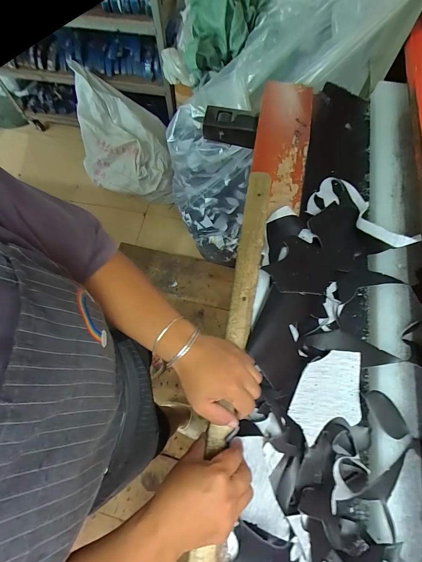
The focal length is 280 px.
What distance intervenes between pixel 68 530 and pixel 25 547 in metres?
0.04

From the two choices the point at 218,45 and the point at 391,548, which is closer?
the point at 391,548

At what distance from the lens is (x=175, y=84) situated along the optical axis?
113.1cm

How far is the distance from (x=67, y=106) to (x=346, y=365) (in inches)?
70.44

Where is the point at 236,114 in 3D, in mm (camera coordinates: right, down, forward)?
(59, -388, 646)

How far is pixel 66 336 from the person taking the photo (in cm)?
22.4

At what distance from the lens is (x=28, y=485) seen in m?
0.19

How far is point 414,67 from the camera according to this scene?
22.01 inches

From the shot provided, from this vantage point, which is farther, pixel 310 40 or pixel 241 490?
pixel 310 40

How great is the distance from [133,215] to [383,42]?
1.31 m

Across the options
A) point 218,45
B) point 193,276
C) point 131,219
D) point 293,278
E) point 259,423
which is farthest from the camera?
point 131,219

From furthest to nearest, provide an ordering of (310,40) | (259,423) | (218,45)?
(218,45), (310,40), (259,423)

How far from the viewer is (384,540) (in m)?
0.34

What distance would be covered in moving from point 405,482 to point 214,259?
1126 mm

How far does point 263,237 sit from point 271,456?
0.33 metres

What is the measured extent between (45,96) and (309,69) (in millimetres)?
1504

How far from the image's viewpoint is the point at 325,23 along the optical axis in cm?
62.8

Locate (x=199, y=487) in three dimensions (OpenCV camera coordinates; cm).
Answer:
(-1.2, 22.0, 29.4)

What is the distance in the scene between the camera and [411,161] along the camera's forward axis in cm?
50.7

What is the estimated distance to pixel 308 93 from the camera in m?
0.63

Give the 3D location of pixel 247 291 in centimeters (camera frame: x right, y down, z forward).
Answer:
(5.6, 1.7, 42.9)

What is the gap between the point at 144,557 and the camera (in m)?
0.27

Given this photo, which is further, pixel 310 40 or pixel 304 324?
pixel 310 40
